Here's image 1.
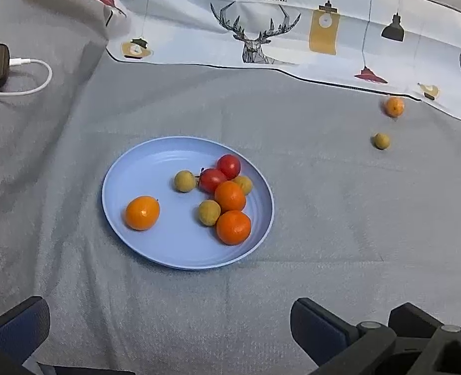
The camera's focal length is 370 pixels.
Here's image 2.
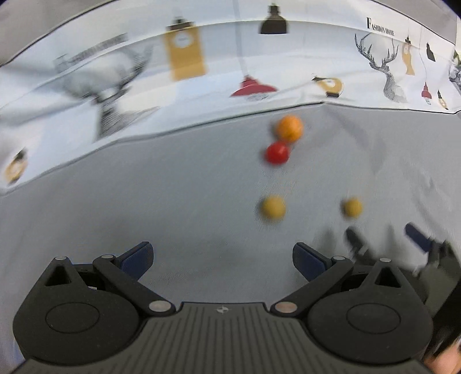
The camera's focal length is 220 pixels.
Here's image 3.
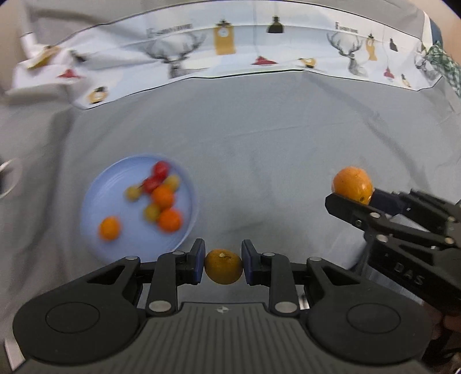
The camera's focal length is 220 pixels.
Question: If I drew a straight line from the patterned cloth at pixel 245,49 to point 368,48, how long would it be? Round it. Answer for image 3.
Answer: approximately 51 cm

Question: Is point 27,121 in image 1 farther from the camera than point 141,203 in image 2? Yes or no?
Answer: yes

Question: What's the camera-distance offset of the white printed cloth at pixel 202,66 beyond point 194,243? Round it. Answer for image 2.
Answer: approximately 10 cm

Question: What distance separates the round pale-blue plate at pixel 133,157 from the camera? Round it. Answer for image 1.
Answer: approximately 44 cm

